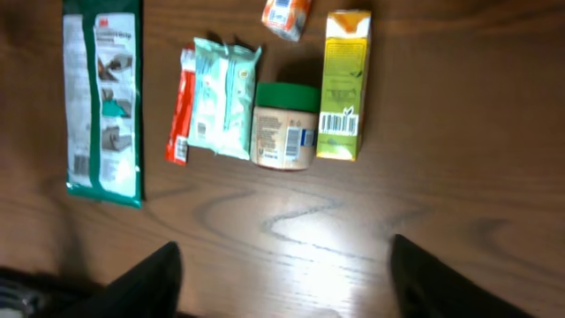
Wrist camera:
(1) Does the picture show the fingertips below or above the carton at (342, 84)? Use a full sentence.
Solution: The fingertips appear below the carton at (342, 84) in the picture.
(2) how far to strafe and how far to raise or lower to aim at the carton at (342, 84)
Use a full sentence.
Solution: To face the carton head-on, the hand should translate 55 millimetres to the right and 25 millimetres up.
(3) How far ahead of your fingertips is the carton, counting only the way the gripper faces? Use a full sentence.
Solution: To be level with the carton, the gripper must still advance 187 millimetres.
